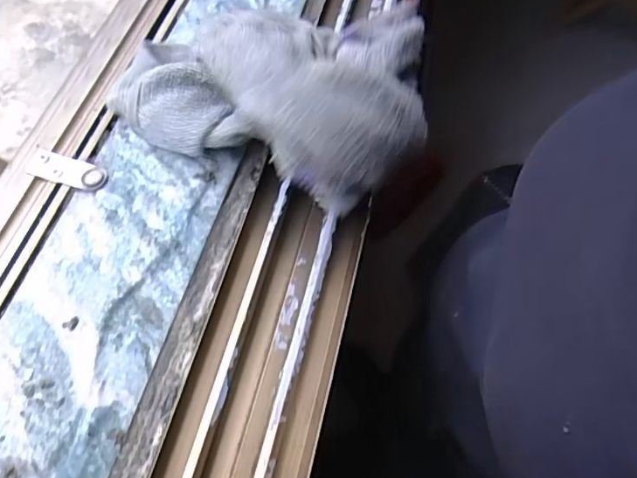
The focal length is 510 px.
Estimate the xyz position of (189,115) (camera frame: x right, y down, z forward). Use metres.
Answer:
(-0.081, -0.076, 0.305)

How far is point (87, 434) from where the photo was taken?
247 millimetres

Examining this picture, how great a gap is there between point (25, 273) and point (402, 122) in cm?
23.3

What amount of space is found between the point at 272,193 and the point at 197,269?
0.229 ft

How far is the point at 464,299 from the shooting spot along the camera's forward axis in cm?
36.0

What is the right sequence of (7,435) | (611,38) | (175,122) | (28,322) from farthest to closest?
(611,38) > (175,122) > (28,322) > (7,435)

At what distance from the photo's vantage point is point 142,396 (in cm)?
26.4

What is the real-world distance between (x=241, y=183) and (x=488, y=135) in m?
2.181

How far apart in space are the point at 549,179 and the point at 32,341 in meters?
0.273

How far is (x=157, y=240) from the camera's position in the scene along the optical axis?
11.78 inches

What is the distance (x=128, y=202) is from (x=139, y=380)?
109 mm

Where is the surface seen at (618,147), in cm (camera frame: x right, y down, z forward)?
(12.6, -4.0, 23.3)

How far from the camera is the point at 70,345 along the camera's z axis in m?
0.264

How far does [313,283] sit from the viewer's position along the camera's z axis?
302mm

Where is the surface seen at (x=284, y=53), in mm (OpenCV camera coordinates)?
(-21, -107, 289)

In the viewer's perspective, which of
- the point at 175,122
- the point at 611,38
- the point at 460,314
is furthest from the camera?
the point at 611,38

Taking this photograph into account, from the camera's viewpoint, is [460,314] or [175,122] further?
[460,314]

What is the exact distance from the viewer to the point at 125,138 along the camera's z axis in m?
0.329

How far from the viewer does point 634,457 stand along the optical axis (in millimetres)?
197

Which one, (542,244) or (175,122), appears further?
(175,122)

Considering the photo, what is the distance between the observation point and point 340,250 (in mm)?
318

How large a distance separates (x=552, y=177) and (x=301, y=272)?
14.4 cm

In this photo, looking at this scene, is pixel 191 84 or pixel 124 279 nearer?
pixel 124 279
